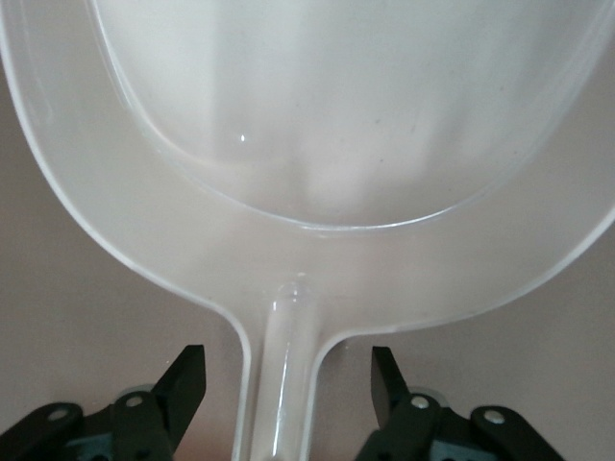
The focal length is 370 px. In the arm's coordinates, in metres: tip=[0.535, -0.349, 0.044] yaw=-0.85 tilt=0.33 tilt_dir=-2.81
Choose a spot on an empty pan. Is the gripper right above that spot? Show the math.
Empty pan: at (327, 144)
Going straight down, the gripper lands at: (287, 375)
Gap right in the image ≈ 0.014 m
Gap up in the image ≈ 0.094 m
Image right, in the arm's axes = (cos(yaw), sin(yaw)) = (cos(-0.85), sin(-0.85)) = (0.660, -0.751)
Image up, in the arm's axes = (-sin(yaw), cos(yaw)) = (0.751, 0.660)
Move = gap right * image right + gap up * image up = 0.014 * (0.660, -0.751) + 0.094 * (0.751, 0.660) = (0.080, 0.052) m
New position = tip + move = (0.535, -0.349) + (0.080, 0.052) = (0.615, -0.297) m
Distance to move = sqrt(0.080^2 + 0.052^2) = 0.095 m
Lined up (within 0.02 m)? 0.095 >= 0.02, so no
